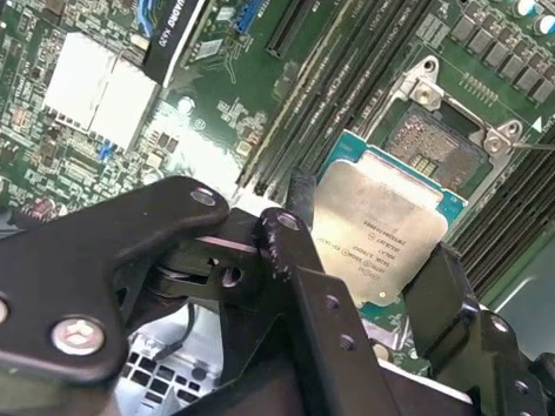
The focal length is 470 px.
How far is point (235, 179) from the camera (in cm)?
25.6
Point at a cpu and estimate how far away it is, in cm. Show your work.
Location: (389, 227)
Opposite edges: (314, 193), (424, 260)
Span in pixels = sqrt((424 - 314)**2 + (260 - 193)**2) = 129 px
Actual span ~ 4.1 cm
Distance = focal length * actual span / span in pixels = 470 * 4.1 / 129 = 14.9 cm
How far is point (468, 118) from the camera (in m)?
0.241
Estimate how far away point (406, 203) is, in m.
0.140
